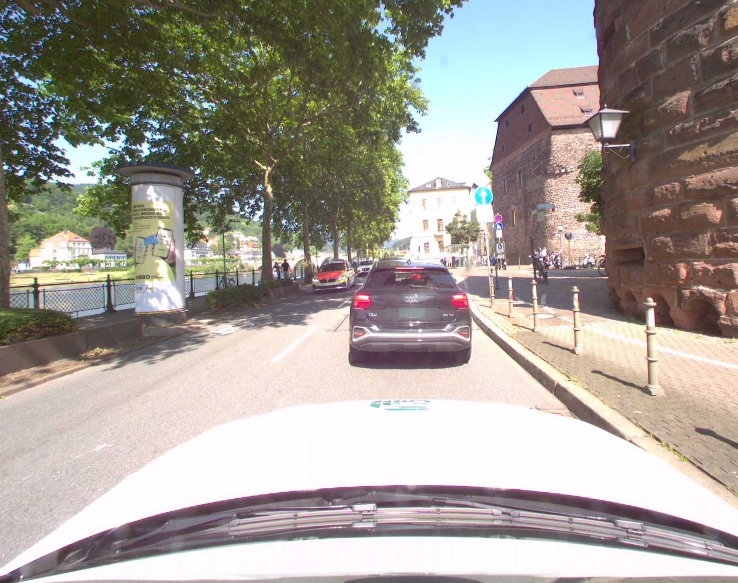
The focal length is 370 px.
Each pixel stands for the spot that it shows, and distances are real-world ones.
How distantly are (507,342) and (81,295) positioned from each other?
13058 millimetres

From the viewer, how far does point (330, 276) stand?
1893cm

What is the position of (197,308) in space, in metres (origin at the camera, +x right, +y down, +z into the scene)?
(-6.26, 0.56, 14.27)

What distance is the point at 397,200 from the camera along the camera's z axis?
3764cm

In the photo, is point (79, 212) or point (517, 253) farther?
point (517, 253)

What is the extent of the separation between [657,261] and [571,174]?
35909mm

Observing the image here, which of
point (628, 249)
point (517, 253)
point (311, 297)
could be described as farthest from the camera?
point (517, 253)

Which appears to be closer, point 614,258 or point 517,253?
point 614,258

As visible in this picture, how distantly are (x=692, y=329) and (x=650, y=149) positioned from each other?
295 cm

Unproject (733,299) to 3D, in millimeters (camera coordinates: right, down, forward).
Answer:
(5049, 109, 4797)

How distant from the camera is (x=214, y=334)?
30.0 feet

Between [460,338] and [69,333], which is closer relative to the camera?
[460,338]

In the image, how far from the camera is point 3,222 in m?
6.60

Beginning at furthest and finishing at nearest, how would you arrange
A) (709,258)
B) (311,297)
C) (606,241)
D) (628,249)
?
1. (311,297)
2. (606,241)
3. (628,249)
4. (709,258)

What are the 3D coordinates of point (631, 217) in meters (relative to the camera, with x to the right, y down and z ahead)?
(4.79, -1.33, 6.34)

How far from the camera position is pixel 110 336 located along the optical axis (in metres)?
7.98

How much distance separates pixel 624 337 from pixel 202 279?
18.6 meters

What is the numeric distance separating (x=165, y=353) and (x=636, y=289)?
8768 millimetres

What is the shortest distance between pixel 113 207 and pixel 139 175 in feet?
38.8

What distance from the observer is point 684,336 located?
516 cm

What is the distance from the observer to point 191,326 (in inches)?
408

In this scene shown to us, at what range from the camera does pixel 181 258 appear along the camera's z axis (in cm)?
1090

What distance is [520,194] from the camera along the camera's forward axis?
43896 mm
